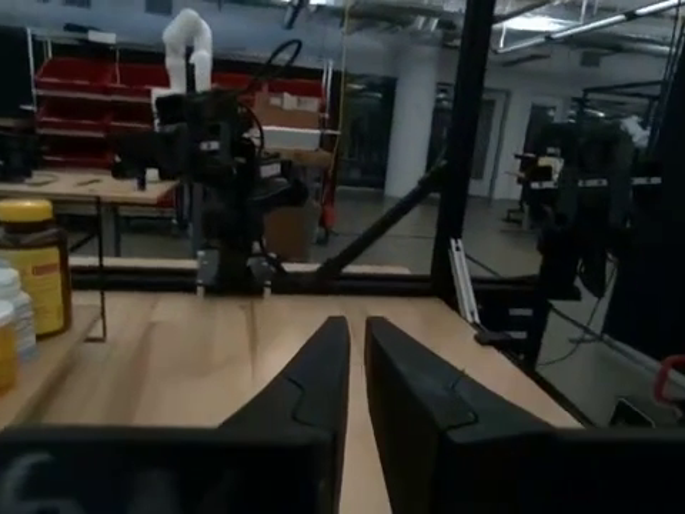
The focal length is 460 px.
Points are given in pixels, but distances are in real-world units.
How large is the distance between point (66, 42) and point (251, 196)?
4043mm

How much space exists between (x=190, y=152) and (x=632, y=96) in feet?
17.02

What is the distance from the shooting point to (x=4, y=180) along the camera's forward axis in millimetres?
2108

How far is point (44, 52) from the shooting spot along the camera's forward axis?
3672 mm

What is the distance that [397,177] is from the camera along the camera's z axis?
5.10 meters

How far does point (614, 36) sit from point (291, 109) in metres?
3.96

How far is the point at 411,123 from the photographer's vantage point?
504.4 centimetres

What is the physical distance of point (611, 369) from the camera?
2356 mm

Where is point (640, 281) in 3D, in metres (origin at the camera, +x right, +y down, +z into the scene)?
(1.534, 0.130, 2.444)

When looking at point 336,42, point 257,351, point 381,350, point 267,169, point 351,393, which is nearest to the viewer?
point 381,350

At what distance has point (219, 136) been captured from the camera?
1.860 ft

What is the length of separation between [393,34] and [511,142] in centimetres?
166.5

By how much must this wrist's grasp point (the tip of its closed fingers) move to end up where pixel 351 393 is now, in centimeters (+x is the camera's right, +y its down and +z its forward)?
(0.5, 12.8, 39.1)

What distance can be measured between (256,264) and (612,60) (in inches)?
217.80

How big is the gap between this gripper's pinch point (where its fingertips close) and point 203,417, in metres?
0.37

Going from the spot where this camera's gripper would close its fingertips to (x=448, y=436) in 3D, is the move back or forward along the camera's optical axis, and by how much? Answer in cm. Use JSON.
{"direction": "back", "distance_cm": 5.1}

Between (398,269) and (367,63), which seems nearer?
(398,269)

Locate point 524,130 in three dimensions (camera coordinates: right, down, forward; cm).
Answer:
(189.6, -132.0, 492.4)

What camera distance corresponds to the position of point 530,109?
4910 millimetres

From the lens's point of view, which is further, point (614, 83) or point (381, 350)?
point (614, 83)

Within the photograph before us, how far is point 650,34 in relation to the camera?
15.796 feet

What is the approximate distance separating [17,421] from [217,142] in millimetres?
364

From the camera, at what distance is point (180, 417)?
427mm

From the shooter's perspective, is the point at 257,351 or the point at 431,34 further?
the point at 431,34

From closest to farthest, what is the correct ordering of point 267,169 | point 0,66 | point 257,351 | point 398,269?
point 257,351
point 267,169
point 398,269
point 0,66

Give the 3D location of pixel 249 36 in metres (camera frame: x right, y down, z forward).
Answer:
(-0.898, -2.107, 4.378)

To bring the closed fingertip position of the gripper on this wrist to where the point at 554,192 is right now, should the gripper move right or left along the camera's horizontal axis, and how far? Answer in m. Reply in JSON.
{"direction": "right", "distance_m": 0.341}
